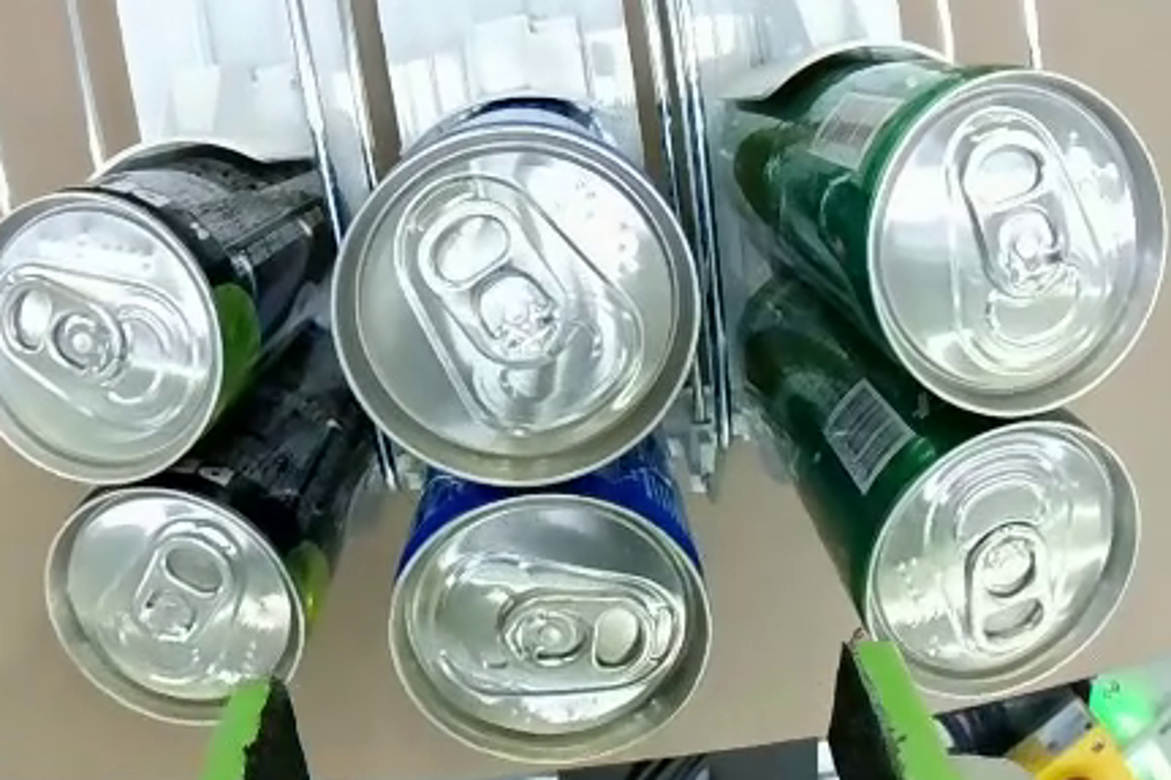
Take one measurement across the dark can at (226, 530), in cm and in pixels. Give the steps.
Physical size ~ 3.8 cm
Edges: (175, 465), (305, 629)
Size in the image = sqrt((305 - 175)**2 + (629 - 465)**2) = 209 px
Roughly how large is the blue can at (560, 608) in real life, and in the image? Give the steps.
Physical size ~ 5.0 cm
Edges: (393, 636), (701, 586)
Size in the image = sqrt((701 - 393)**2 + (636 - 586)**2) = 312 px
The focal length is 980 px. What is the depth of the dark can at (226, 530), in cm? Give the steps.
Distance from the camera = focal length * physical size / size in the image = 980 * 3.8 / 209 = 17.8 cm
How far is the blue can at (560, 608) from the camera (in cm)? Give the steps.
Distance from the camera = focal length * physical size / size in the image = 980 * 5.0 / 312 = 15.7 cm
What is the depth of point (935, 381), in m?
0.135
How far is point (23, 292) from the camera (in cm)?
15.6
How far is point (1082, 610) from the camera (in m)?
0.147
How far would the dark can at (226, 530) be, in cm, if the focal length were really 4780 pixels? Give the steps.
Distance from the camera = focal length * physical size / size in the image = 4780 * 3.8 / 209 = 86.9 cm
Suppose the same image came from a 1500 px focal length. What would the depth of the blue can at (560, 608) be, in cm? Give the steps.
Distance from the camera = focal length * physical size / size in the image = 1500 * 5.0 / 312 = 24.0 cm
